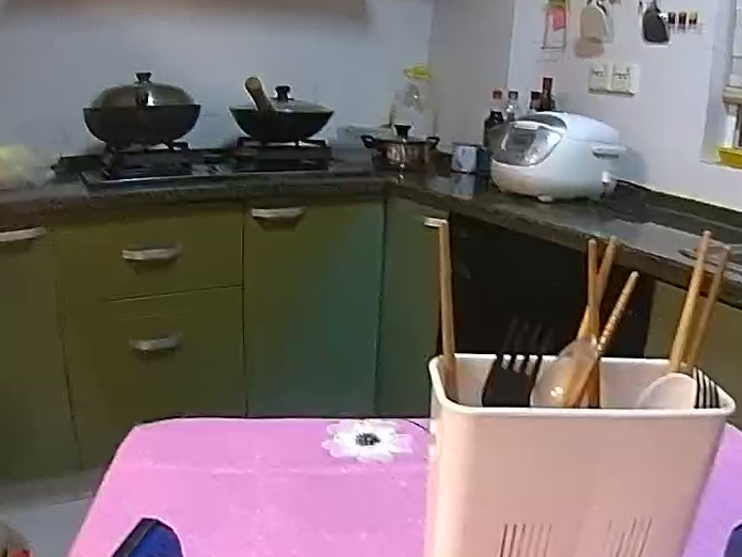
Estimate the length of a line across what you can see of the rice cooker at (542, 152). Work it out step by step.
Actual size ≈ 29.2 cm
Endpoints: (499, 142), (615, 171)
Size in pixels = √((615 − 499)² + (171 − 142)²) = 120 px
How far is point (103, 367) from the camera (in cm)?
142.8
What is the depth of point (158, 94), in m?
1.45
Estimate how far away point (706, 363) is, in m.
1.00
